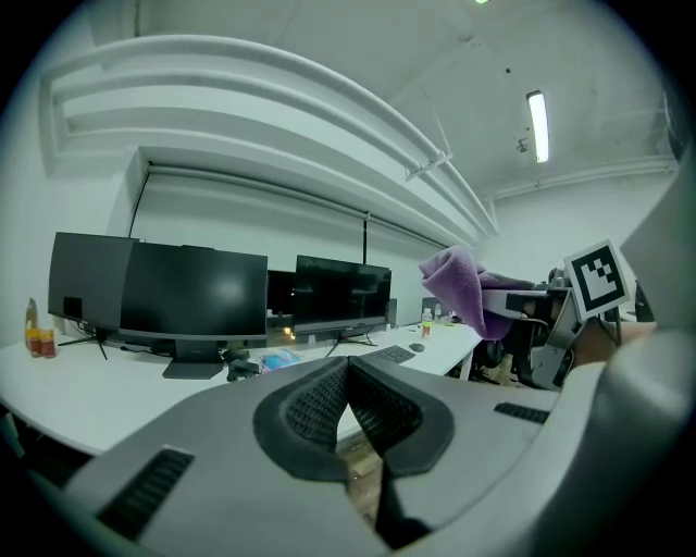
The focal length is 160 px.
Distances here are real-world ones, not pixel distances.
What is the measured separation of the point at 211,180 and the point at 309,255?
898mm

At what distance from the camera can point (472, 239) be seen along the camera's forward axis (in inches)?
108.67

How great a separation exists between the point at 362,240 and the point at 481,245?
3.130m

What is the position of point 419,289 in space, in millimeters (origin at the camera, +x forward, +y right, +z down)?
(2051, 917, 184)

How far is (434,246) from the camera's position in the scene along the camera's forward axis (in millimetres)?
2375

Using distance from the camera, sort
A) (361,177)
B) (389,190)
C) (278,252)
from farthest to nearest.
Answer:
1. (389,190)
2. (361,177)
3. (278,252)

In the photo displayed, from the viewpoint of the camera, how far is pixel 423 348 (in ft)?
2.787

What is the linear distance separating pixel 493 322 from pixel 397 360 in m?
0.653

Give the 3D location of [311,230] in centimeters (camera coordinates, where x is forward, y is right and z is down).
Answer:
(125.4, -29.7, -36.3)

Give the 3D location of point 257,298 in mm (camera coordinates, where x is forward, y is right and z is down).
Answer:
(598, -364, 90)

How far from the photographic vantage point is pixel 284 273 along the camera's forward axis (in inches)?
44.36

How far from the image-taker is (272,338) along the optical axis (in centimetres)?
99.4

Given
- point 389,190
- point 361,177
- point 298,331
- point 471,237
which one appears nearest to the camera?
point 298,331

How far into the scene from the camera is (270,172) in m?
0.935

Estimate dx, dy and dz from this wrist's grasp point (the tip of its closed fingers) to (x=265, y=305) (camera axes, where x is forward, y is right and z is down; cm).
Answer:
(50.3, -34.2, 6.4)

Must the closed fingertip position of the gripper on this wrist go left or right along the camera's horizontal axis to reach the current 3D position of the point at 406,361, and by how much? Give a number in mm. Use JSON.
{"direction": "right", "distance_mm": 269}

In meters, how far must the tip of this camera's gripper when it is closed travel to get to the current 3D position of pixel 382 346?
0.919

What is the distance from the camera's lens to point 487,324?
175mm

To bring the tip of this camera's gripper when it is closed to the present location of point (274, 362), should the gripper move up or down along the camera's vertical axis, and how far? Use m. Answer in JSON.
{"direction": "down", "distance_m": 0.267}

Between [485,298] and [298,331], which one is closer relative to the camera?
[485,298]

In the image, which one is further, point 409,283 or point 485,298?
point 409,283

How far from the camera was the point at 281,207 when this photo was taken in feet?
3.668

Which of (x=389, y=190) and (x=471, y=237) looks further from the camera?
(x=471, y=237)

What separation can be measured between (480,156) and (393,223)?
2097 millimetres

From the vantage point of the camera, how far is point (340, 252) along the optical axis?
1402 mm

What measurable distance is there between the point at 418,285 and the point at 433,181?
125.1 cm

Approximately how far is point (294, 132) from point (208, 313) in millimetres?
1136
